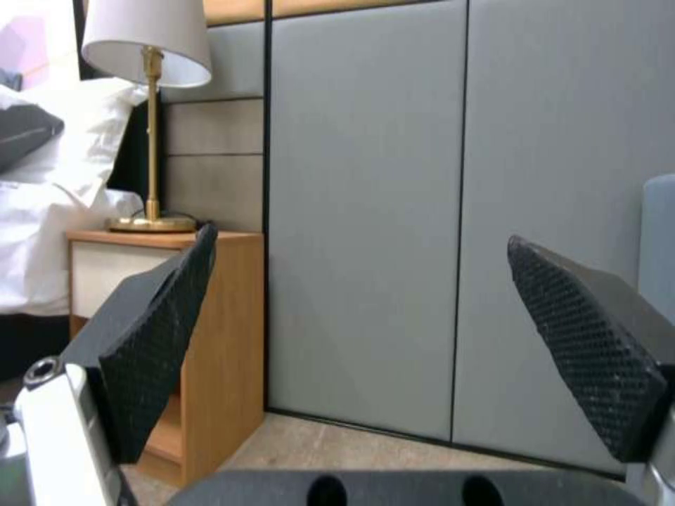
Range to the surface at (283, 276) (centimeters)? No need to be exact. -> 104 centimetres
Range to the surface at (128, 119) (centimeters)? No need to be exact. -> 105 centimetres
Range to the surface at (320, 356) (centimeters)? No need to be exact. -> 103 centimetres
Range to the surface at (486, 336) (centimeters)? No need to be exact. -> 90 centimetres
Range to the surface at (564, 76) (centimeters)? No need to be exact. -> 80 centimetres
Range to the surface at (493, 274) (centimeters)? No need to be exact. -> 88 centimetres
